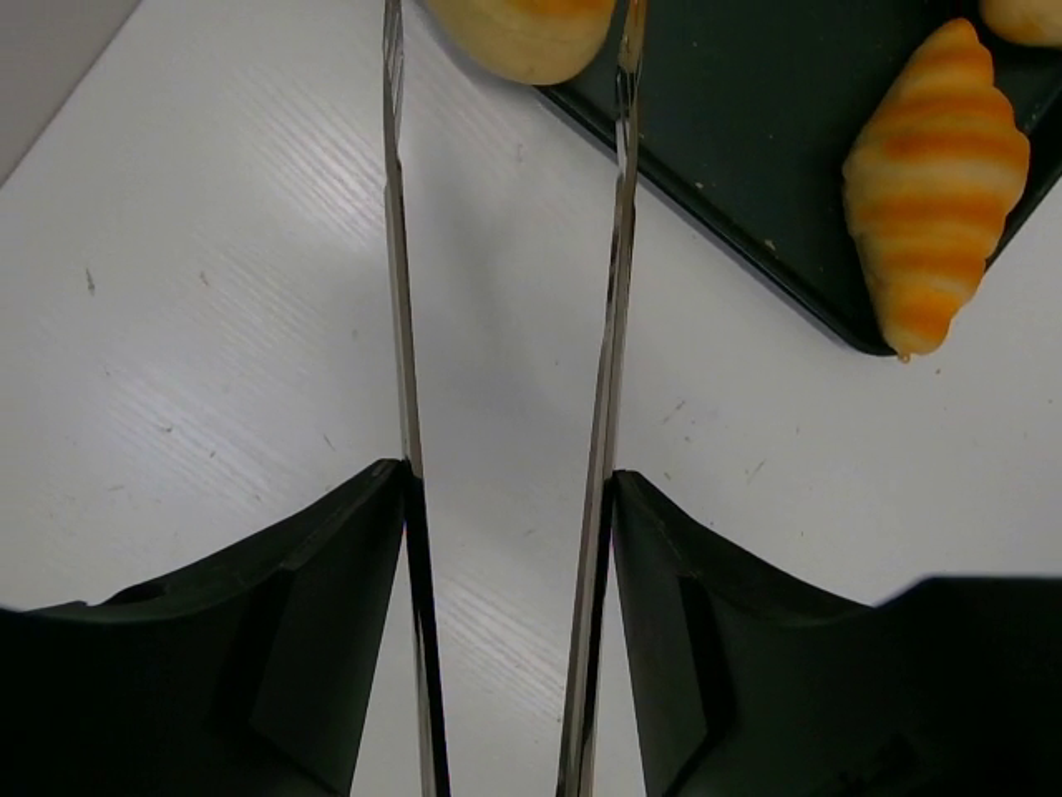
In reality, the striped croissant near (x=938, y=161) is 7.4 cm wide.
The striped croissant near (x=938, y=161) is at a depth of 28.6 cm.
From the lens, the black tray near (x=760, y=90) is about 31.2 cm away.
